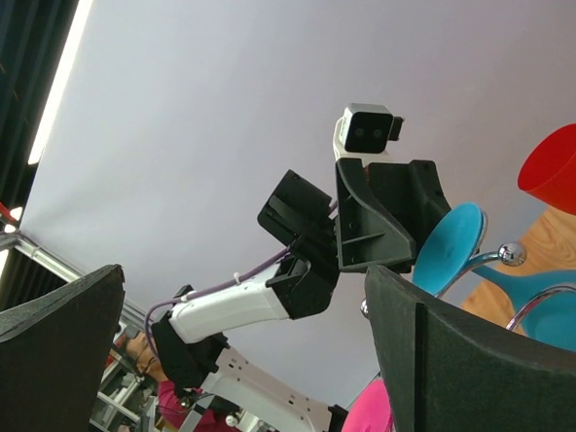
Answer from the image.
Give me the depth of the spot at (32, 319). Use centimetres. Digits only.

8.9

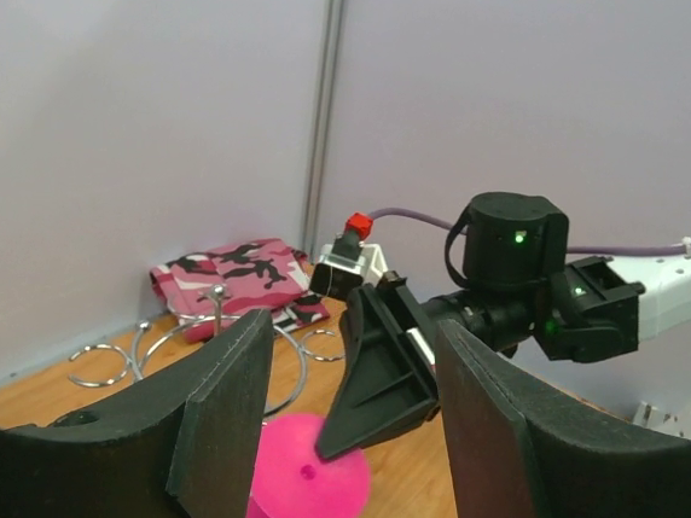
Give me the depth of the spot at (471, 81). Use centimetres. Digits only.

87.1

